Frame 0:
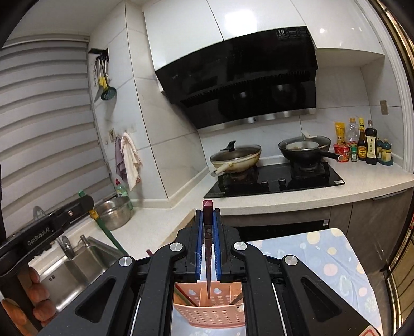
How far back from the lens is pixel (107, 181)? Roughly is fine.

It's 40 in away.

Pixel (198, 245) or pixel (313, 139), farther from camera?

Pixel (313, 139) is further away.

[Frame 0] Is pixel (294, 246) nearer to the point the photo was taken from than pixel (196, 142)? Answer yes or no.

Yes.

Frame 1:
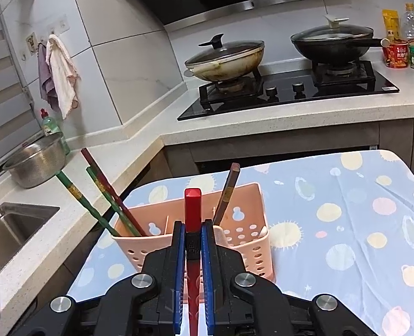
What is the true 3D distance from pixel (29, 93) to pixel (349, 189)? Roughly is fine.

I get 49 in.

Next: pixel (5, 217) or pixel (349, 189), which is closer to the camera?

Pixel (349, 189) is in front.

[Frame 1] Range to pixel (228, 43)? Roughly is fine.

37 in from the camera.

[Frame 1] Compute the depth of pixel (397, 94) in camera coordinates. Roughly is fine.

The depth is 24 in.

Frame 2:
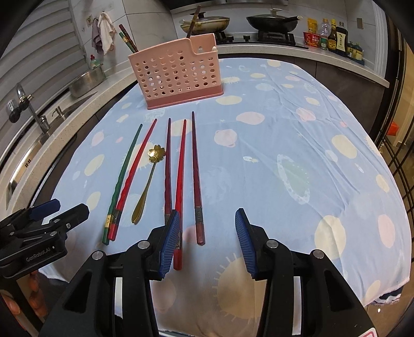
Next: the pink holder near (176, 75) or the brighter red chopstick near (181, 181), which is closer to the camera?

It looks like the brighter red chopstick is nearer.

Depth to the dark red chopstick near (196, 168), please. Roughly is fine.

Its depth is about 8 in.

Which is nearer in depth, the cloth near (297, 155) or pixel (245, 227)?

Pretty sure it's pixel (245, 227).

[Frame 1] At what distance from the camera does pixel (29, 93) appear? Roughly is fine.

Somewhere near 37 in.

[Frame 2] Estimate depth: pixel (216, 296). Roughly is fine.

Pixel (216, 296) sits about 4 in away.

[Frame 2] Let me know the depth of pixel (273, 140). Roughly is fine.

About 8 in.

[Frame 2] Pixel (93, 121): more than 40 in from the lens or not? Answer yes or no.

No.

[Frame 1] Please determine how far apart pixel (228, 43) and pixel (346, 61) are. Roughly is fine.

Approximately 18 in.

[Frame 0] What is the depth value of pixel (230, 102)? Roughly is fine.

40 in from the camera.

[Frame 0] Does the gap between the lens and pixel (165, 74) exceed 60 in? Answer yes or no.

No.

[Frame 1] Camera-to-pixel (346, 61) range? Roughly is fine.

About 30 in from the camera.

